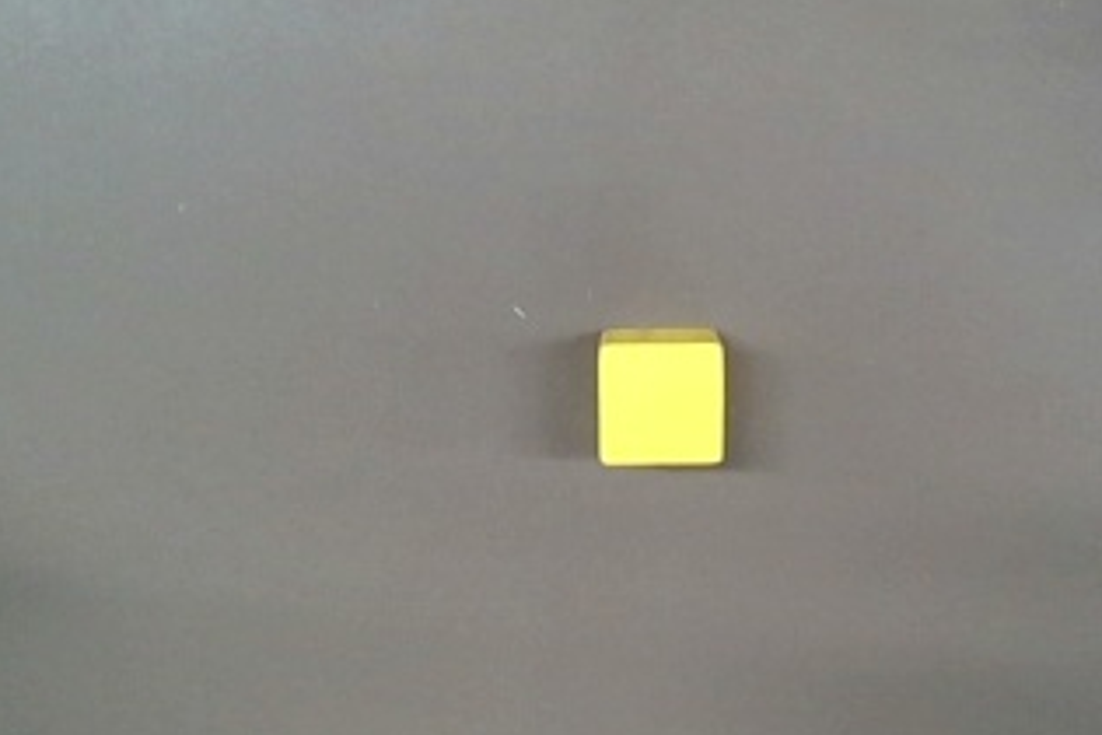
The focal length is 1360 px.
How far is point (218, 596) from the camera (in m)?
0.604
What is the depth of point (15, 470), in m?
0.594
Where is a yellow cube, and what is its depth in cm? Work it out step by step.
Location: (659, 372)
Edge pixels: (661, 330), (661, 463)
Size in pixels = 463 − 330 = 133 px
Real size ≈ 5.3 cm
Distance = focal length × real size ÷ size in pixels = 1360 × 5.3 ÷ 133 = 54.2 cm
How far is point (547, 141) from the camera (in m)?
0.573
